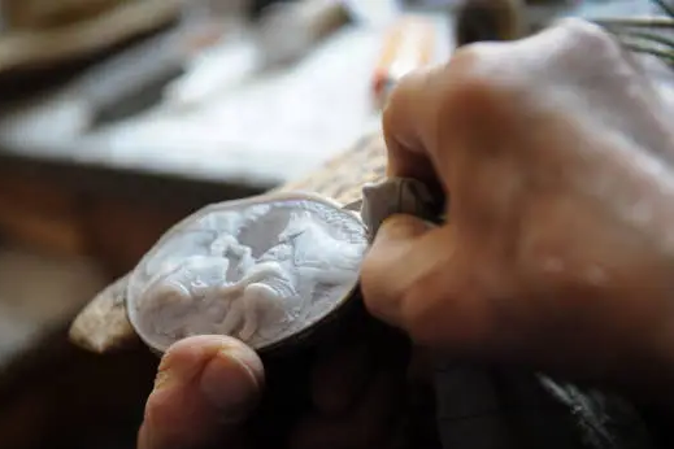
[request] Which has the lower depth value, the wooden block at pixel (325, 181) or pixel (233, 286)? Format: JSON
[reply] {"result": "pixel (233, 286)"}
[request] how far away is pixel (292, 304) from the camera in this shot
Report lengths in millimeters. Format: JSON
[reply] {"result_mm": 290}
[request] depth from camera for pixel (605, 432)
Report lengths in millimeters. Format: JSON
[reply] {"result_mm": 279}
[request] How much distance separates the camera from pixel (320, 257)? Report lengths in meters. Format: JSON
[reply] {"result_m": 0.297}
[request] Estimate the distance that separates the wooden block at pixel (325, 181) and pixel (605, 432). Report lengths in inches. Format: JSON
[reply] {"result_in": 4.0}
